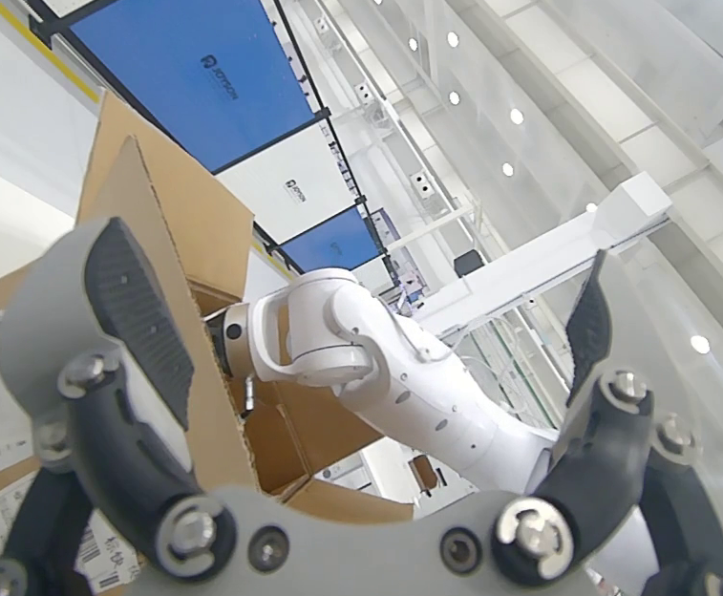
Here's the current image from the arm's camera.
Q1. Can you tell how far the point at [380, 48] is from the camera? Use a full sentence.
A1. The point at [380, 48] sits 996.3 cm from the camera.

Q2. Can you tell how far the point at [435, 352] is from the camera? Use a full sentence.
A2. The point at [435, 352] sits 43.4 cm from the camera.

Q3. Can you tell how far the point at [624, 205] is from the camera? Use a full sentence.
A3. The point at [624, 205] sits 712.0 cm from the camera.

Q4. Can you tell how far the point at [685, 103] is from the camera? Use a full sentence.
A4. The point at [685, 103] sits 703.5 cm from the camera.

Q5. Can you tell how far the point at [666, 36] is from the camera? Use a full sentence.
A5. The point at [666, 36] sits 653.4 cm from the camera.

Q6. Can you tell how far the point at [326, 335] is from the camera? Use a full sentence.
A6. The point at [326, 335] sits 42.8 cm from the camera.

